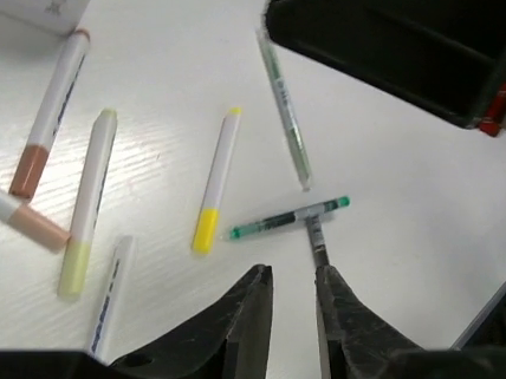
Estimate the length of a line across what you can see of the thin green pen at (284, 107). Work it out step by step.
Actual span ≈ 15.7 cm
Opposite edges: (261, 28), (309, 189)
Span in the image = √((309 − 261)² + (189 − 28)²) = 168 px
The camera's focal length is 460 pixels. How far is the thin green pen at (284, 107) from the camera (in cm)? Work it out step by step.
Distance from the camera = focal length × actual span ÷ span in the image = 460 × 15.7 ÷ 168 = 43.0 cm
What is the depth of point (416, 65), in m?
0.162
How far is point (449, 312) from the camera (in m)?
0.479
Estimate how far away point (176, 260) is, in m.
0.309
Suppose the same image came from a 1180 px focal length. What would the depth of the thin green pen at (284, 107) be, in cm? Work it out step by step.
Distance from the camera = focal length × actual span ÷ span in the image = 1180 × 15.7 ÷ 168 = 110.3 cm
